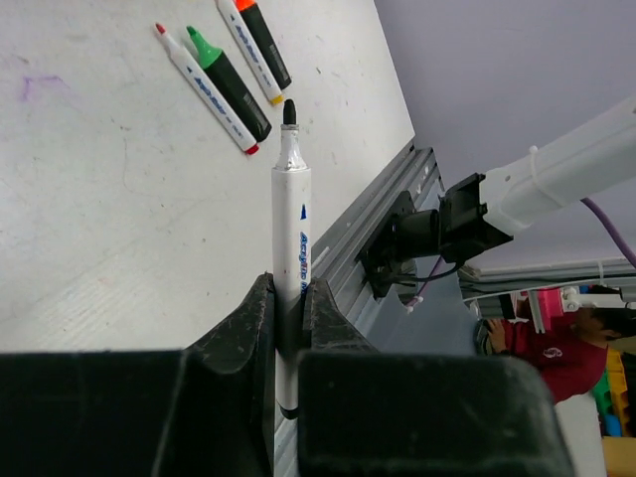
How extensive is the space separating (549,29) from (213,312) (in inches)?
25.47

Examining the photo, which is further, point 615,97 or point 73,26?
point 615,97

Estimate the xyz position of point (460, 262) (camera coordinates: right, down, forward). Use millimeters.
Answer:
(185, 25, 481)

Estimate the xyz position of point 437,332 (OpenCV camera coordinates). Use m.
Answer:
(0.215, 0.153, 0.660)

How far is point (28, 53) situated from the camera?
198mm

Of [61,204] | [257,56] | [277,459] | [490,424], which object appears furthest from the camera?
[257,56]

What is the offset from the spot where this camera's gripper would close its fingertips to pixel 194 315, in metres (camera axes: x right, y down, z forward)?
(-0.072, 0.032, 0.111)

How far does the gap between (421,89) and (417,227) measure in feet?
1.08

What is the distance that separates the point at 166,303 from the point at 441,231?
1.122ft

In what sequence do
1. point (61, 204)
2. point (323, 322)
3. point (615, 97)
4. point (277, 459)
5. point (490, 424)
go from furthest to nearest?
point (615, 97)
point (277, 459)
point (61, 204)
point (323, 322)
point (490, 424)

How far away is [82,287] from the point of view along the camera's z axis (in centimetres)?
20.5

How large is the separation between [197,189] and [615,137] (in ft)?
1.11

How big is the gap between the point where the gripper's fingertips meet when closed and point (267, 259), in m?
0.18

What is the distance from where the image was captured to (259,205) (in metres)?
0.33

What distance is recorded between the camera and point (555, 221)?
2.306 feet

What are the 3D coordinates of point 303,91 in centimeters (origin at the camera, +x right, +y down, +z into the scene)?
(-0.7, -15.9, 41.1)

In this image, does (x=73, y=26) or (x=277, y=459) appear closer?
(x=73, y=26)

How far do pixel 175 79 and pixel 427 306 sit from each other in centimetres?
50.9

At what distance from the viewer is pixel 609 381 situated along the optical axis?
2343mm

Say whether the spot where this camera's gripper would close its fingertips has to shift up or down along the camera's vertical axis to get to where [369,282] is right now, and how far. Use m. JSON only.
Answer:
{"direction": "down", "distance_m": 0.033}

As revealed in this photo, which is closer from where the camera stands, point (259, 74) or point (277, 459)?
point (277, 459)

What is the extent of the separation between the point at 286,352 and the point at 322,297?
0.93 inches

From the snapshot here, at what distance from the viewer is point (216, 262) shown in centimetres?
28.2

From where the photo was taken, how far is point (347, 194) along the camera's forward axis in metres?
0.46

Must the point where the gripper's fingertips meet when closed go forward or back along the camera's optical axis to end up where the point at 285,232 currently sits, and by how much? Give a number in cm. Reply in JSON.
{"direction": "back", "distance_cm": 2.8}

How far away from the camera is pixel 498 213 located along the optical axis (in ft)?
1.34

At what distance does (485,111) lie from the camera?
68.0 centimetres
